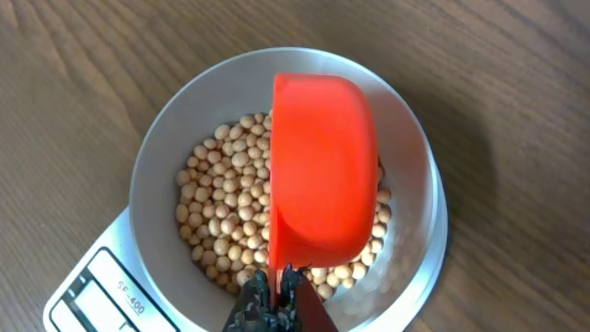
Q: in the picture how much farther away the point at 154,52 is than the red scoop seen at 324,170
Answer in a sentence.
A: The gap is 0.172 meters.
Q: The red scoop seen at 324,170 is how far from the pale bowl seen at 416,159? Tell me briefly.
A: Looks like 0.062 meters.
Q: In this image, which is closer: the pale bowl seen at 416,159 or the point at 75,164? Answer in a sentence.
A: The closer one is the pale bowl seen at 416,159.
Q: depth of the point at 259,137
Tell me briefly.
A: About 0.196 meters from the camera.
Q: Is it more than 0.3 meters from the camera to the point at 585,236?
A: no
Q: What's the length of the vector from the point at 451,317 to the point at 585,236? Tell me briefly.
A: About 0.080 meters, straight-line.
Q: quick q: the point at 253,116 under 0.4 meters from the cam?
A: yes
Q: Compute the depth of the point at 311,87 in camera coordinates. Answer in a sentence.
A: The camera is 0.118 meters from the point at 311,87.
